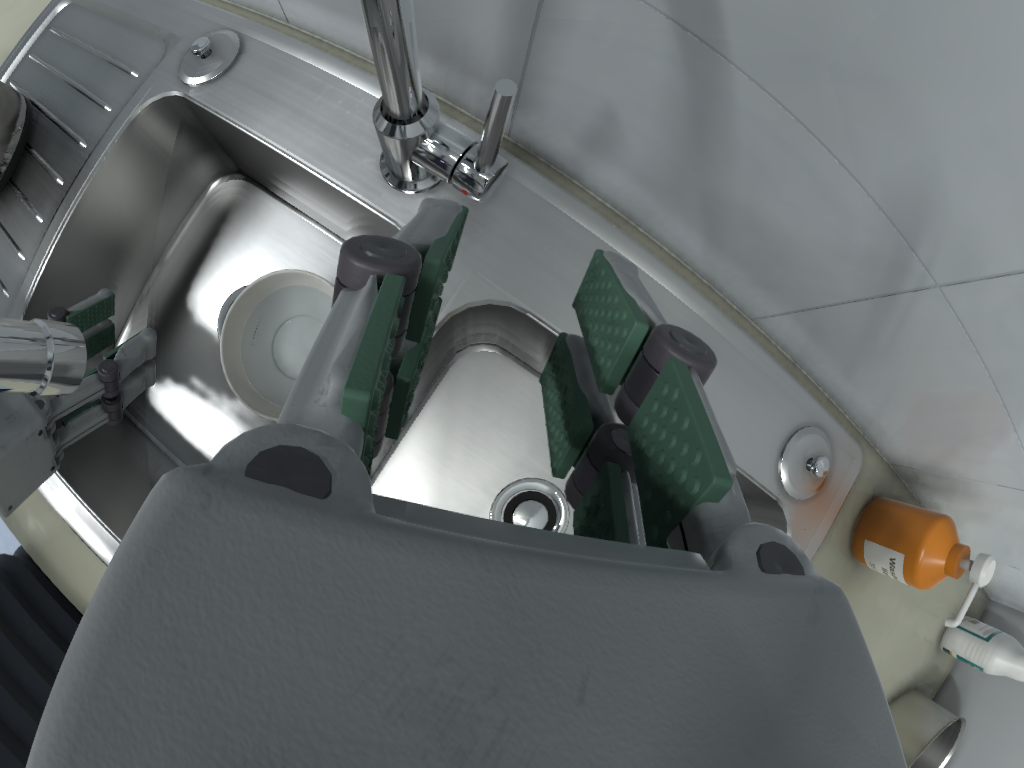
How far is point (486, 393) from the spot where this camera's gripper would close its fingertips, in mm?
378

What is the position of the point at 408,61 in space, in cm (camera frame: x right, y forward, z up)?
(-5.1, 18.8, 15.9)

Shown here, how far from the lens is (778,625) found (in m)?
0.038

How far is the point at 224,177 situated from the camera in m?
0.462

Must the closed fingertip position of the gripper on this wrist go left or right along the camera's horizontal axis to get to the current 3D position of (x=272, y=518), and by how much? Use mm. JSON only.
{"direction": "left", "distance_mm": 17}

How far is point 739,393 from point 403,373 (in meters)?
0.328

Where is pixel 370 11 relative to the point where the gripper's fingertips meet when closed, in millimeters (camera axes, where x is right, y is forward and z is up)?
(-58, 18, 141)

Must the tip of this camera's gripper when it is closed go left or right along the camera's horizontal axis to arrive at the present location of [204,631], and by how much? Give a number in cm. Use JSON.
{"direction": "left", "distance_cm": 1.9}

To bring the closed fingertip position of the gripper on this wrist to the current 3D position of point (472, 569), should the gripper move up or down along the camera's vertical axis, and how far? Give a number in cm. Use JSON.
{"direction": "down", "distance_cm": 3.0}

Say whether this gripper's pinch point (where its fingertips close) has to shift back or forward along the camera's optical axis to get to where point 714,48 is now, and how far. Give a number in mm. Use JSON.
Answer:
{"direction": "forward", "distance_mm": 24}

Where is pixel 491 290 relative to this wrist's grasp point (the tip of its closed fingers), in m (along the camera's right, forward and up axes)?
(-0.013, 0.203, 0.052)

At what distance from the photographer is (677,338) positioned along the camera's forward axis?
9.2 centimetres

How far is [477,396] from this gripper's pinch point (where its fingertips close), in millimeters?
378

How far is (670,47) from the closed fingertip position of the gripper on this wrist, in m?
0.162

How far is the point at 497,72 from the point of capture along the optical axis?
0.259 meters

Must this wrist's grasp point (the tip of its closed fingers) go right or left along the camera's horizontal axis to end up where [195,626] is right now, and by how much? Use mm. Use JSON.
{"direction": "left", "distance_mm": 20}

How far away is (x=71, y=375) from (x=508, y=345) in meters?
0.401

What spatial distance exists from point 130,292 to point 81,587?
0.348 meters

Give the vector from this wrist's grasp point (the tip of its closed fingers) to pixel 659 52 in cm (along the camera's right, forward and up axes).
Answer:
(7.1, 4.5, 14.0)

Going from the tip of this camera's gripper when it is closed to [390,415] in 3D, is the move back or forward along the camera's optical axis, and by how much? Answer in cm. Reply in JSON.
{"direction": "back", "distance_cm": 1.8}
